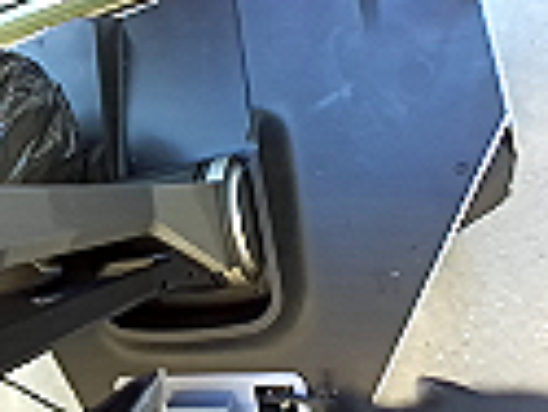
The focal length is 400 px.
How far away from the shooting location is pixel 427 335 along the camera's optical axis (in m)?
0.682

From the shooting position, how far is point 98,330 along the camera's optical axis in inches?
18.24

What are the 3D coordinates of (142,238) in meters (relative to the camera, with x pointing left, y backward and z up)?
(0.098, -0.289, -0.025)

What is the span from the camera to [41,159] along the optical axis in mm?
320

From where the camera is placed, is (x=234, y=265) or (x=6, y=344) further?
(x=234, y=265)

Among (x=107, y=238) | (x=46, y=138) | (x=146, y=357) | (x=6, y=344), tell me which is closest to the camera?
(x=6, y=344)

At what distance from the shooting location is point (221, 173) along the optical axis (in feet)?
1.136

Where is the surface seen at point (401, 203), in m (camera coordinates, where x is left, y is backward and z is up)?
(-0.117, -0.382, 0.002)

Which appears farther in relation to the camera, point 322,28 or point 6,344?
point 322,28

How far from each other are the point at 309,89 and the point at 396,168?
0.117m

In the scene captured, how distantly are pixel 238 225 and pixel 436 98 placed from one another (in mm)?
218

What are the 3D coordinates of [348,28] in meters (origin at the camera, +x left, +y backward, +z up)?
(-0.073, -0.404, 0.177)

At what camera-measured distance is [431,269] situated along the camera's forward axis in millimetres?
371

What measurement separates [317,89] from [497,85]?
157mm

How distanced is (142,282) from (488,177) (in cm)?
31.8

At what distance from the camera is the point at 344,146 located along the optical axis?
0.396m

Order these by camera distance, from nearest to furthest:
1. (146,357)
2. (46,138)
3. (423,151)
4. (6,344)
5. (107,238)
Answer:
1. (6,344)
2. (107,238)
3. (46,138)
4. (423,151)
5. (146,357)

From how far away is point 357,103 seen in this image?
398 mm

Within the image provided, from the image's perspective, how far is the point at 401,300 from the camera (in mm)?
376

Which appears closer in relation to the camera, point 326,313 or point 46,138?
point 46,138

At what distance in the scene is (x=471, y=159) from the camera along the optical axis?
0.371 metres

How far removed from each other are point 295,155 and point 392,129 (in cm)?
9.4

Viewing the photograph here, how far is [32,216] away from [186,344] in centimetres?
29.0
